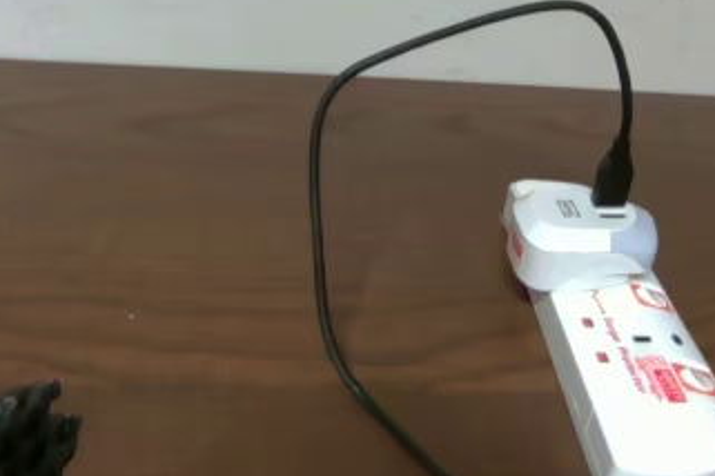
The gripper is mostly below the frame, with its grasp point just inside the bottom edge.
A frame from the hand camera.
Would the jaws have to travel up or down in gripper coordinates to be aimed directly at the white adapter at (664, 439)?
Down.

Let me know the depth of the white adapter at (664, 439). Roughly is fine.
0.27 meters.

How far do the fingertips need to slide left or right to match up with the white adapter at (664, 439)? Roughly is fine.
Right 0.10 meters.

